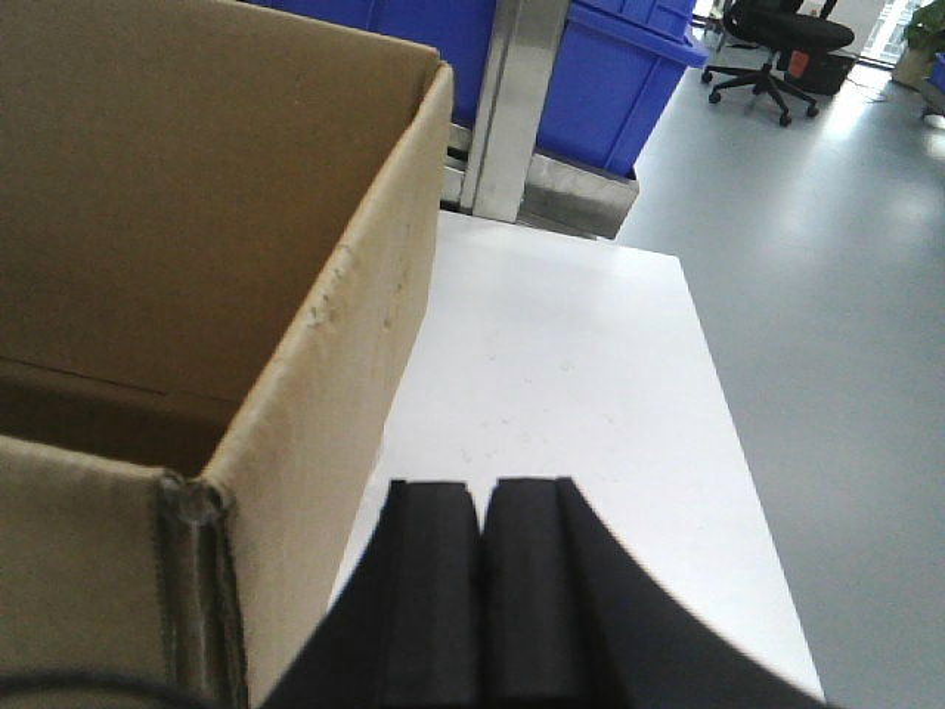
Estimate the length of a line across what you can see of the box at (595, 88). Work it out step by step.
Real span ≈ 11.5 cm
Edges: (552, 76), (663, 107)
Span in pixels = sqrt((663 - 552)^2 + (107 - 76)^2) = 115 px
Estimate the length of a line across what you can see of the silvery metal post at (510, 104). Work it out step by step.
Real span ≈ 5.8 cm
Edges: (480, 97), (540, 112)
Span in pixels = sqrt((540 - 480)^2 + (112 - 97)^2) = 62 px
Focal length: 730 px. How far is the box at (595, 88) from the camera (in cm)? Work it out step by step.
Distance = focal length * real span / span in pixels = 730 * 11.5 / 115 = 73.0 cm
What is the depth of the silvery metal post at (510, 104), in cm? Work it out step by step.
Distance = focal length * real span / span in pixels = 730 * 5.8 / 62 = 68.3 cm
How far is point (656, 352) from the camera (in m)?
0.647
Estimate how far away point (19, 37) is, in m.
0.334
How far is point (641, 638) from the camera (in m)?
0.071
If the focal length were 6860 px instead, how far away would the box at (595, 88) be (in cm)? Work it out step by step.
Distance = focal length * real span / span in pixels = 6860 * 11.5 / 115 = 686.0 cm
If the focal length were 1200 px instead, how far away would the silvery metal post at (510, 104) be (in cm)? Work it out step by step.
Distance = focal length * real span / span in pixels = 1200 * 5.8 / 62 = 112.3 cm
